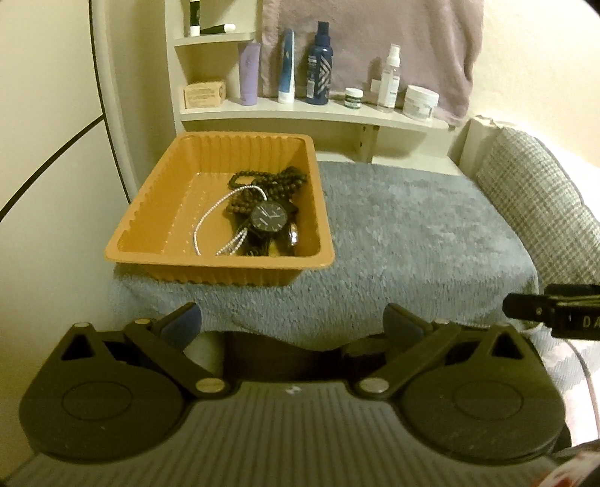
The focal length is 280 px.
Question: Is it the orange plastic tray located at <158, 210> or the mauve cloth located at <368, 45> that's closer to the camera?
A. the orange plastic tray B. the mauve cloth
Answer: A

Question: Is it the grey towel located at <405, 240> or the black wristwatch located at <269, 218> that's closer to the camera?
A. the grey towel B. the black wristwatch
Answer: B

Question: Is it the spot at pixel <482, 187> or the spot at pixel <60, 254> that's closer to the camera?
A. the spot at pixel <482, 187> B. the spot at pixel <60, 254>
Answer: B

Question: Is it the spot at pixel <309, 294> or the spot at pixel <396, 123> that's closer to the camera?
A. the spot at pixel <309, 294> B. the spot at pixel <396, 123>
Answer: A

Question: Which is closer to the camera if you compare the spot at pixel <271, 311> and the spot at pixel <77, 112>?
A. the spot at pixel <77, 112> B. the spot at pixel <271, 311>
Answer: B

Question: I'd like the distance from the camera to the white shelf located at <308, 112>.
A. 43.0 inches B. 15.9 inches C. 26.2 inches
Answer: B

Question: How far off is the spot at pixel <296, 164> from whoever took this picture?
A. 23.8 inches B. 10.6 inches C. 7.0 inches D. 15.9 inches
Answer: D

